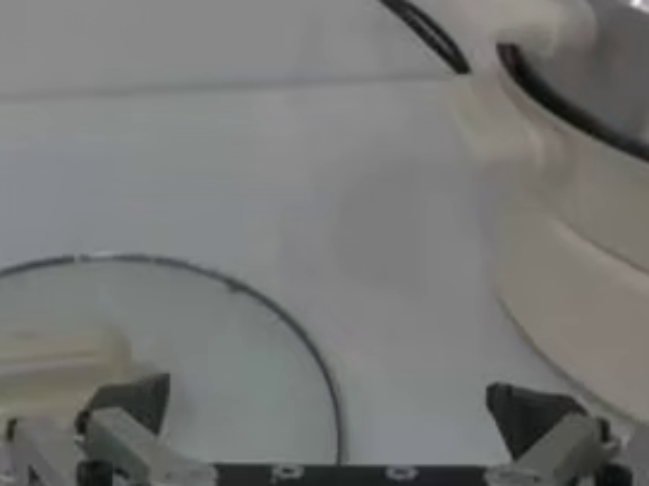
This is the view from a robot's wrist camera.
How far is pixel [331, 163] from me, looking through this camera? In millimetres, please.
597 millimetres.
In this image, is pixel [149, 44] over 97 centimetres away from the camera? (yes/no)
No.
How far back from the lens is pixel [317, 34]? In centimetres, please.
66.6 centimetres.
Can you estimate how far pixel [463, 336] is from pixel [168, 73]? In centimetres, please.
35.9 centimetres.
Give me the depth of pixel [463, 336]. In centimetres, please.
45.1 centimetres.
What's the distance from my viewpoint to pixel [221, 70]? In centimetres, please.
67.2 centimetres.
